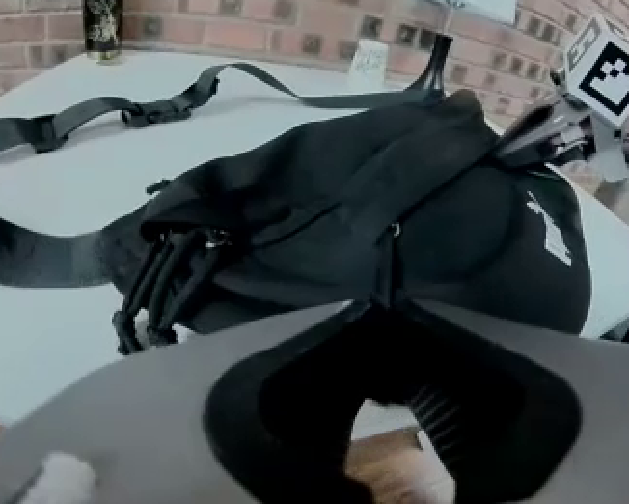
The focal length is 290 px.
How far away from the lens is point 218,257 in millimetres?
147

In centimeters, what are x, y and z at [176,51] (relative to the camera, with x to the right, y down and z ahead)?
(-29.2, -36.8, 46.9)

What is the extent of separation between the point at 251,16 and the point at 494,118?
2.231 feet

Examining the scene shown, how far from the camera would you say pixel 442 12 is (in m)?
0.43

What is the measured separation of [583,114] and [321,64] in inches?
19.66

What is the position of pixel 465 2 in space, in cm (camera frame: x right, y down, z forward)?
(21.6, -35.9, 28.4)

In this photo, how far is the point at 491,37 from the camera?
475 mm

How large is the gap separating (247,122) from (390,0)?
431mm

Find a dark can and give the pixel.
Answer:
(107, 0)

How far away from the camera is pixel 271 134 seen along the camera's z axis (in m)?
0.29

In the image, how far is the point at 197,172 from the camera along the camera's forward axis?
0.16 metres

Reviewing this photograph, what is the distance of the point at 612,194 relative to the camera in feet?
3.16

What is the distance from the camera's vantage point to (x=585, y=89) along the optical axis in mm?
153

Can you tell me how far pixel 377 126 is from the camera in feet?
0.65

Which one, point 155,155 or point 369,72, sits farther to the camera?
point 369,72

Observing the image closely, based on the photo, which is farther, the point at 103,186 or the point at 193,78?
the point at 193,78

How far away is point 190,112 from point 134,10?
1.229ft

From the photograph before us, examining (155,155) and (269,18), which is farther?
(269,18)
